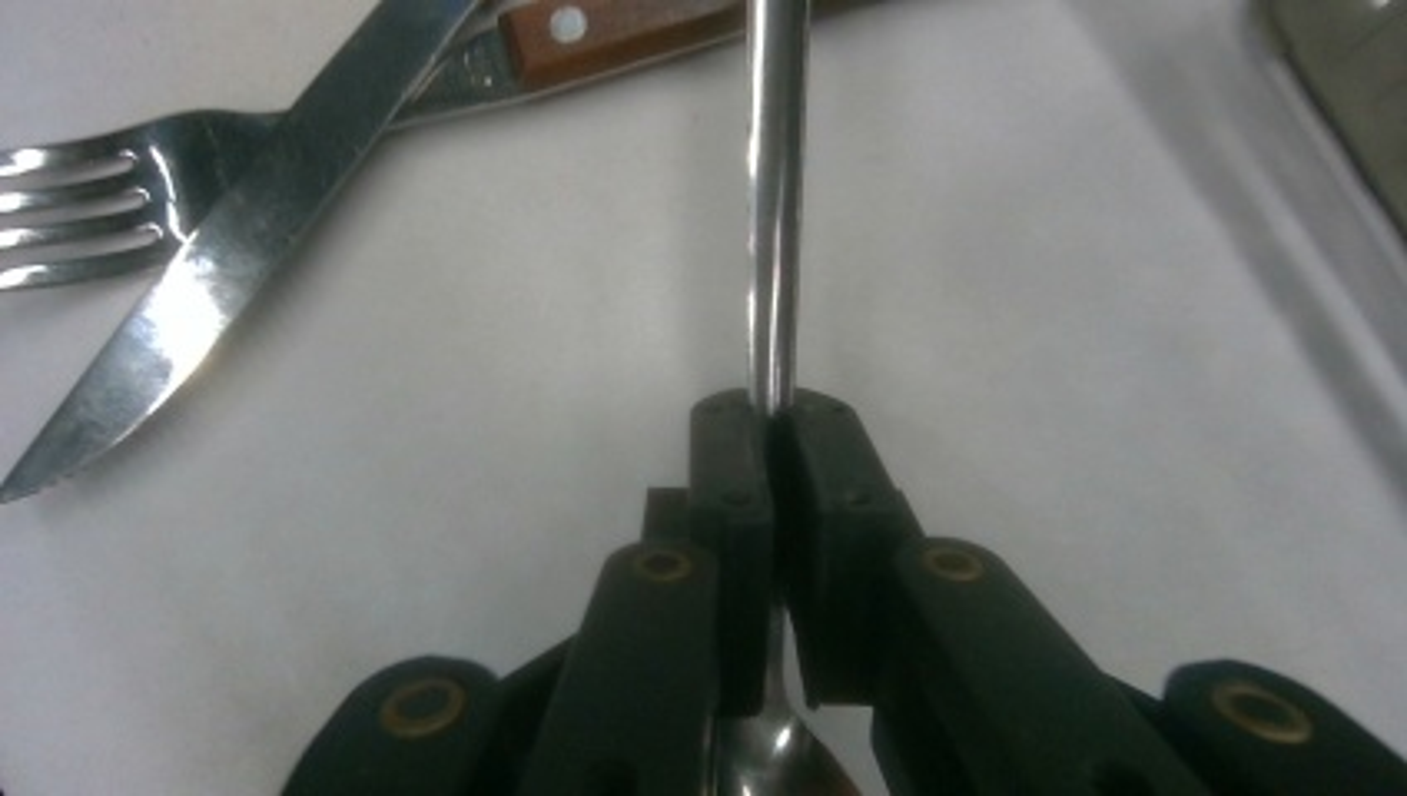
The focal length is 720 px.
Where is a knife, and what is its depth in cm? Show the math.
Position in the image: (257, 223)
Opposite edges: (202, 220), (270, 273)
Apparent size = √((270 - 202)² + (273 - 220)²) = 86 px
True size ≈ 1.4 cm
Distance from the camera = focal length × true size / apparent size = 720 × 1.4 / 86 = 11.7 cm
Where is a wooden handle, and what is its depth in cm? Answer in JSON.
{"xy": [572, 41], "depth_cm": 11.3}
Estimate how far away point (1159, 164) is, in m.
0.124
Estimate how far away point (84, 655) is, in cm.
11.8
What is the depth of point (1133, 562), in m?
0.121
